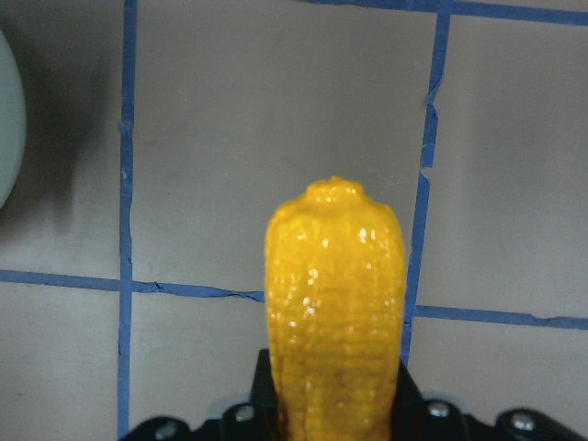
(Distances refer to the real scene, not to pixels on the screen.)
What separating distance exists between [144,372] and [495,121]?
35.5 centimetres

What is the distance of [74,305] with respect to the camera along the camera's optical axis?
14.11 inches

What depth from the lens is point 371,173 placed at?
0.335 m

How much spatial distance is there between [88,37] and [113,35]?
1.9 centimetres

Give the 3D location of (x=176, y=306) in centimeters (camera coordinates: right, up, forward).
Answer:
(-10.3, -7.5, 35.6)

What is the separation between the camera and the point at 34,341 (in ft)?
1.195

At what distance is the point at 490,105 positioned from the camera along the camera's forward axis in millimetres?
325

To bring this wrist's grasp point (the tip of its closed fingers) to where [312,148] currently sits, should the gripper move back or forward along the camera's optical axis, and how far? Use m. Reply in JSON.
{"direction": "forward", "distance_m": 0.173}

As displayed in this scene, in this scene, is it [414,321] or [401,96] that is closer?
[401,96]

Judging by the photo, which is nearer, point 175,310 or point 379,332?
point 379,332

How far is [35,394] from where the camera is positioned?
372mm

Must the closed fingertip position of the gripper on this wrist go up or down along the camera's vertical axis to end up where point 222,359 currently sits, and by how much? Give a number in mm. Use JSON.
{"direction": "down", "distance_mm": 61}

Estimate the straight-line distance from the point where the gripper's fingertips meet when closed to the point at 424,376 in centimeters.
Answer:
23.5

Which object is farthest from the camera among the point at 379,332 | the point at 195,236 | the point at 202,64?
the point at 195,236

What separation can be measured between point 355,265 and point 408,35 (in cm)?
26.4

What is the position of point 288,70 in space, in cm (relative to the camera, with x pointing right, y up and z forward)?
(-0.8, 11.3, 32.4)

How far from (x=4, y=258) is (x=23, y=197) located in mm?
56

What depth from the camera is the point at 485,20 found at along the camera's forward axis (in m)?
0.316

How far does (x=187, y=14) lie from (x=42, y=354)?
308 mm

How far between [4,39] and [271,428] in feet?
1.096

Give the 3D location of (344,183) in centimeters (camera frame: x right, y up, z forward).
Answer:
(1.3, 1.0, 12.5)

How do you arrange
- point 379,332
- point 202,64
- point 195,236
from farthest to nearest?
point 195,236
point 202,64
point 379,332

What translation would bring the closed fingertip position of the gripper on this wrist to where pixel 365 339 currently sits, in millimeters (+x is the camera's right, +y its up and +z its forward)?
(7, 28, -46)

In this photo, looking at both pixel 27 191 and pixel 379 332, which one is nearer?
pixel 379 332

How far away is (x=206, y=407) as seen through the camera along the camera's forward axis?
1.214 ft

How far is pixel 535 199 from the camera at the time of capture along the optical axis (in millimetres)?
336

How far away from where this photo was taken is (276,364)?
12.1 cm
